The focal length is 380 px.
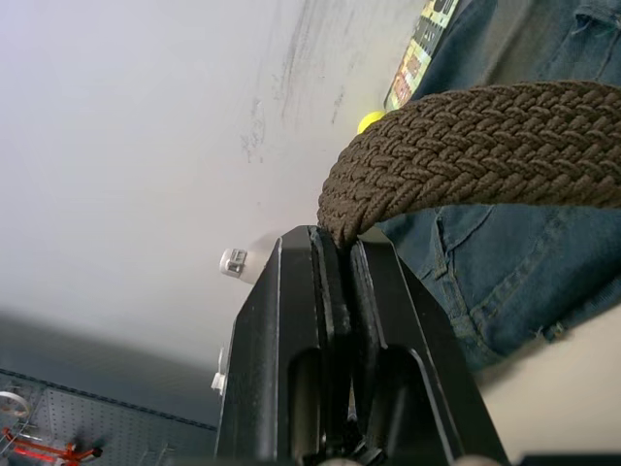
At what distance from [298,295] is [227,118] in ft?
2.14

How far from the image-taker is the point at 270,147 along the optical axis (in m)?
0.68

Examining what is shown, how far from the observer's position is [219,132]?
0.68 meters

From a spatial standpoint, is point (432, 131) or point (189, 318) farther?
point (189, 318)

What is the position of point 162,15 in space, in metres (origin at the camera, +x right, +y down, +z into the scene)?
(-0.232, -0.337, 0.593)

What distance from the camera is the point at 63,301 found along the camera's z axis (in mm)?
936

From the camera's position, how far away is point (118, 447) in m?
1.08

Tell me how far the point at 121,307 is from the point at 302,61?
722 millimetres

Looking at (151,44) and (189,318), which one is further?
(189,318)

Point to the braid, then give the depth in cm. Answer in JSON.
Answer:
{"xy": [467, 126], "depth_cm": 7.7}

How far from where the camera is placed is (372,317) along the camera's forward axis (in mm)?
63

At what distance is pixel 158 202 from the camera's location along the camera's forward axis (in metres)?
0.77

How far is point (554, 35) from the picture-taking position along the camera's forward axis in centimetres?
27.8

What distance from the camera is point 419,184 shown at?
7.5 cm

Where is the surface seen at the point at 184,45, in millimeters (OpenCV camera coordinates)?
(-203, -298, 612)

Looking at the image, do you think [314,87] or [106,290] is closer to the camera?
[314,87]

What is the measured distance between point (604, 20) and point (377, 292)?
272 millimetres

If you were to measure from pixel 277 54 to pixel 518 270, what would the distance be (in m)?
0.51
